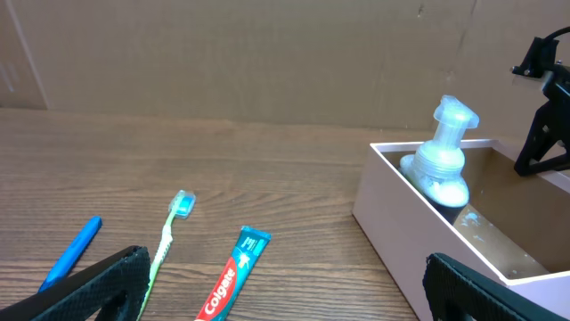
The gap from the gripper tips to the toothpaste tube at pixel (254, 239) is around 23 cm.
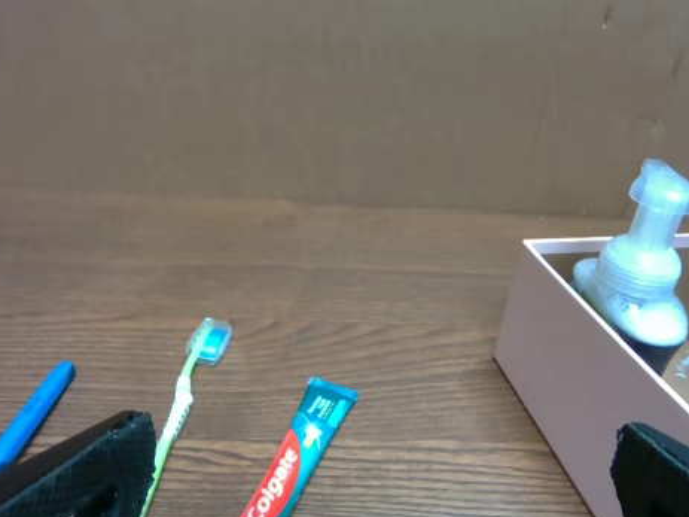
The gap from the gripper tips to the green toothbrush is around 29 cm.
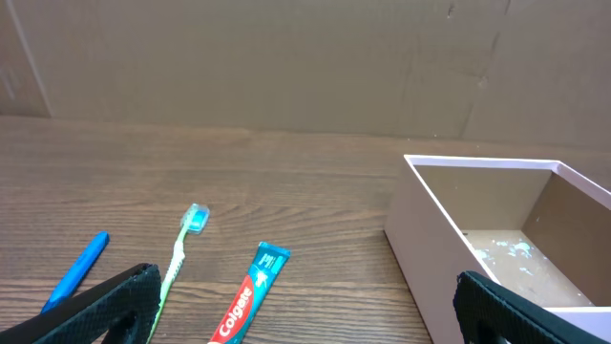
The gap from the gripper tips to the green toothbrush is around 29 cm.
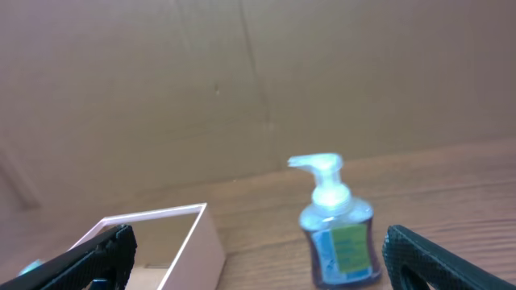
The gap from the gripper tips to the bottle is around 21 cm.
